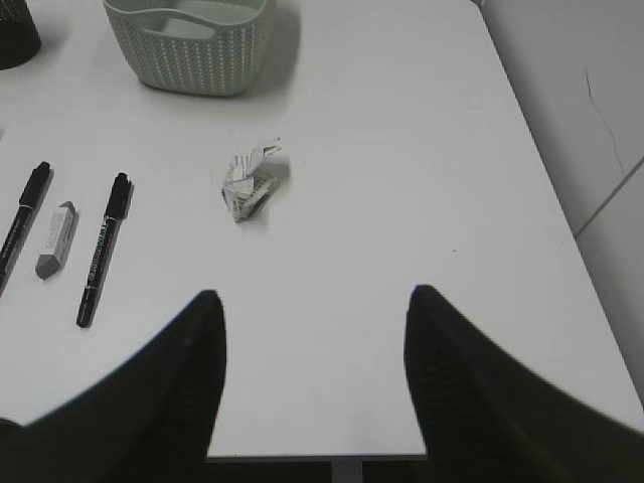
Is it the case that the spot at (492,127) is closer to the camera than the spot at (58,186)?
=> No
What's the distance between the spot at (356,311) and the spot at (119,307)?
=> 0.17 metres
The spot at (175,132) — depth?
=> 0.47 metres
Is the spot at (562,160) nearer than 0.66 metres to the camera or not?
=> Yes
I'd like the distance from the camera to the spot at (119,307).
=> 0.36 metres
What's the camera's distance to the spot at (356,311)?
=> 0.37 metres
